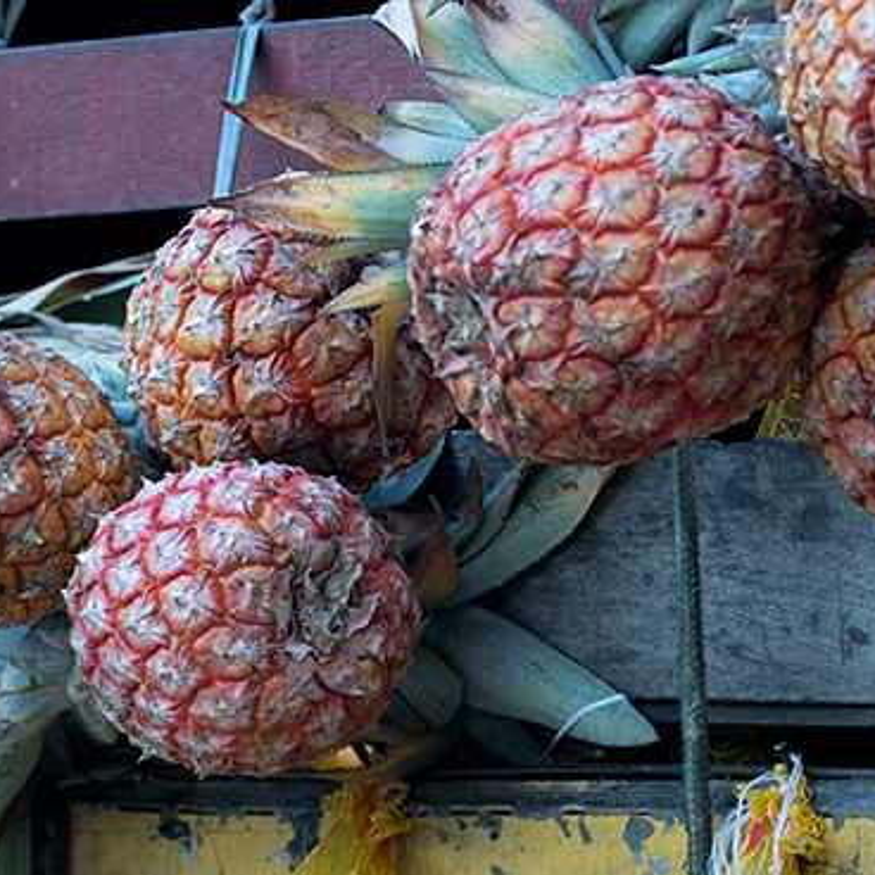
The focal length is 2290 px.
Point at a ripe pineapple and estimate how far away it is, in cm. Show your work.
Location: (614, 272)
Edge pixels: (433, 357), (800, 186)
Span in pixels = sqrt((800 - 433)**2 + (357 - 186)**2) = 405 px
True span ~ 11.7 cm
Distance from the camera = focal length * true span / span in pixels = 2290 * 11.7 / 405 = 66.2 cm
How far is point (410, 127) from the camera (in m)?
0.761
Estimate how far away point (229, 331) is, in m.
0.769
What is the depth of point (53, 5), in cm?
133.8
